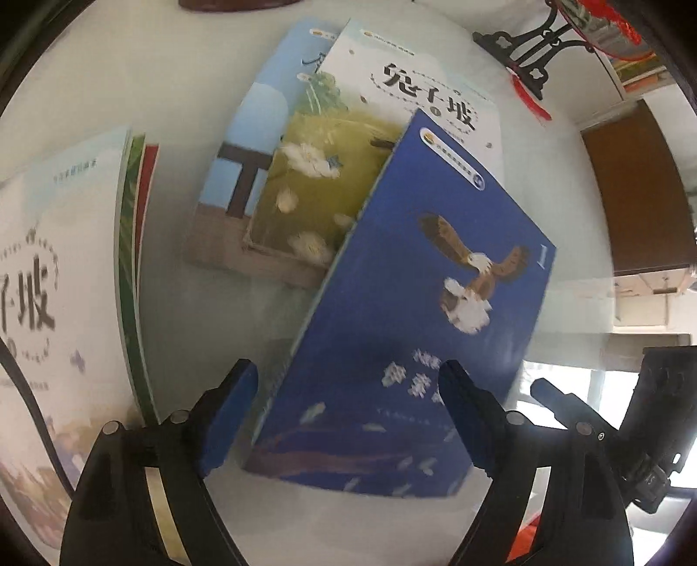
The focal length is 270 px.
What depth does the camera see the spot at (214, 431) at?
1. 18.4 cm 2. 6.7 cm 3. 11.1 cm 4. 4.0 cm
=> 2. 6.7 cm
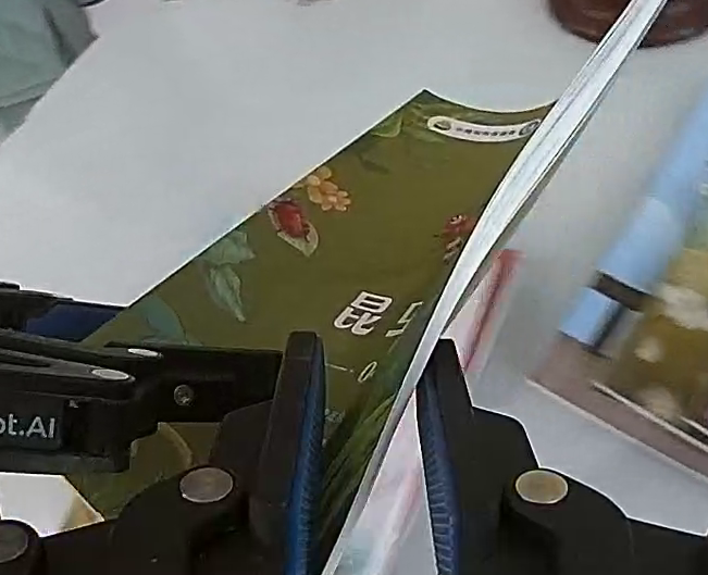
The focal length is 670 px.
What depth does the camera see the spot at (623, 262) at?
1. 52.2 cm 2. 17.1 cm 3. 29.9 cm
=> 3. 29.9 cm
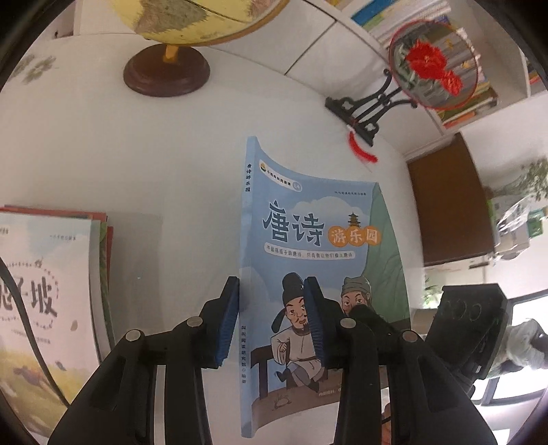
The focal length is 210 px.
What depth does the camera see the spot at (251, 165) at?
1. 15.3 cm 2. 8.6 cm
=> 1. 15.3 cm
